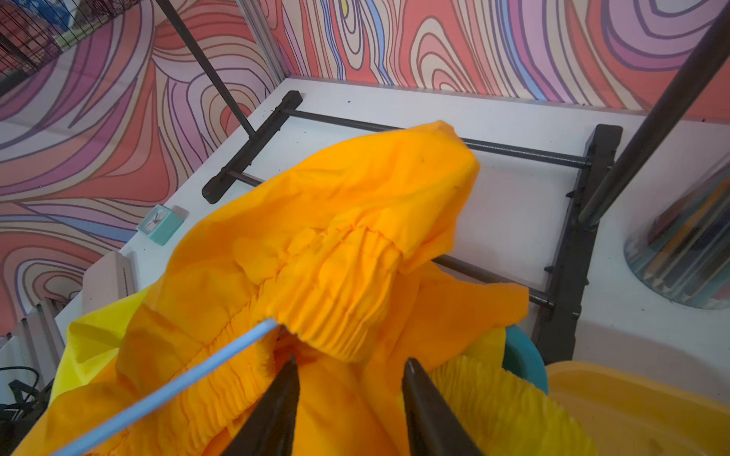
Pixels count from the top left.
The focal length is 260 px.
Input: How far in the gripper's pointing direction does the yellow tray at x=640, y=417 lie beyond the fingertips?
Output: approx. 5.9 centimeters
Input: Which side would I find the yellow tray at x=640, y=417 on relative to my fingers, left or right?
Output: right
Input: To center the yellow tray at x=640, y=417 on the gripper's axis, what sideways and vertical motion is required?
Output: right 22.9 centimeters and down 12.9 centimeters
